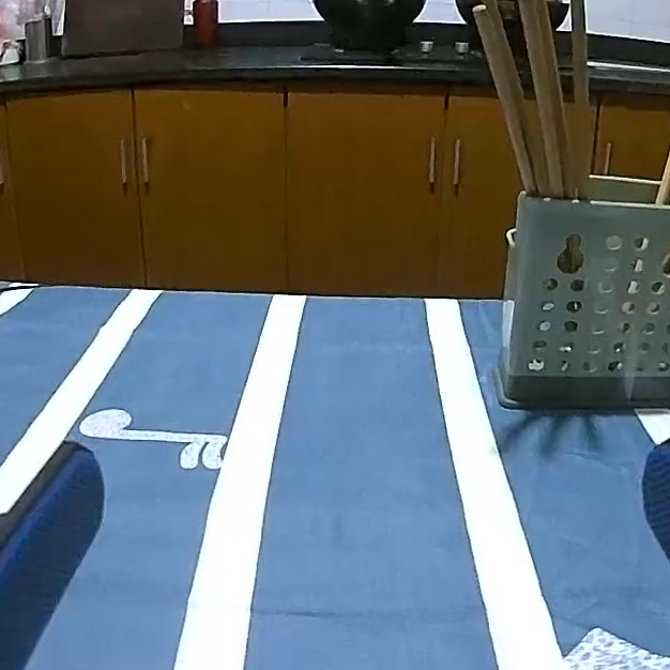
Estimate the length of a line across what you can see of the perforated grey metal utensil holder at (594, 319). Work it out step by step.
Real size ≈ 16.0 cm
Edges: (597, 409), (622, 179)
Size in pixels = sqrt((622 - 597)^2 + (409 - 179)^2) = 231 px
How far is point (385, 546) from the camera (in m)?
0.306
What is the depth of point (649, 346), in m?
0.413
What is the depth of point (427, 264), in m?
1.696
